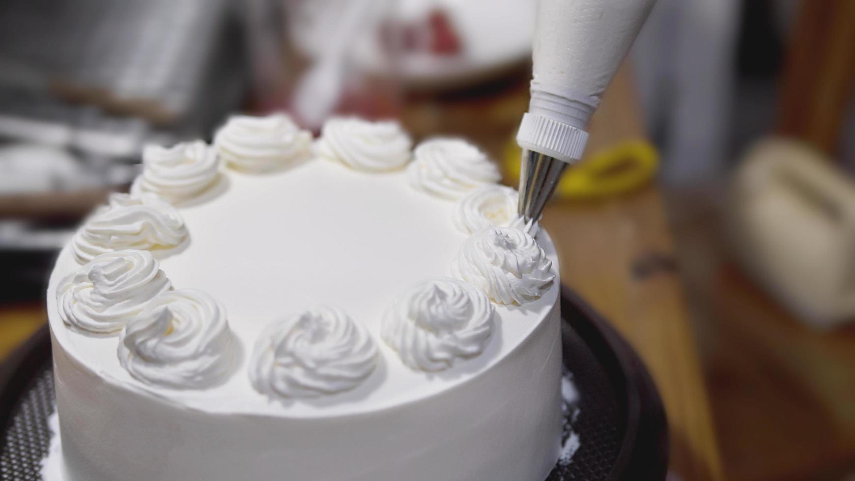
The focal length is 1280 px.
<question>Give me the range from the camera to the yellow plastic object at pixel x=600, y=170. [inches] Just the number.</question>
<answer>29.0</answer>
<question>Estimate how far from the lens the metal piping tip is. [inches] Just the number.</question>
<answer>17.9</answer>
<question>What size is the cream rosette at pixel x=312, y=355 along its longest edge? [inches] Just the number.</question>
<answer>1.6</answer>
